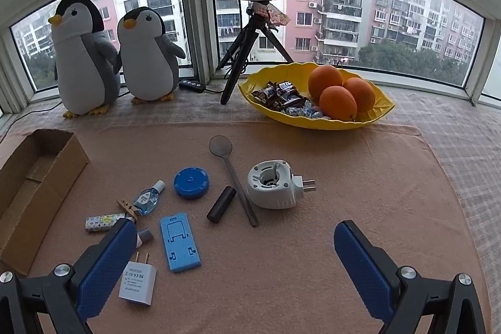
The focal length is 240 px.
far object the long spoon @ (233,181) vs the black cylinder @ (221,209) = The long spoon.
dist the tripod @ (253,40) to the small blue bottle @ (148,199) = 34.1 centimetres.
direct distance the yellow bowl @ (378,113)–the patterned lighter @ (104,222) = 51.1 centimetres.
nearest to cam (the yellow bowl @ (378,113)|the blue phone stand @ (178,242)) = The blue phone stand.
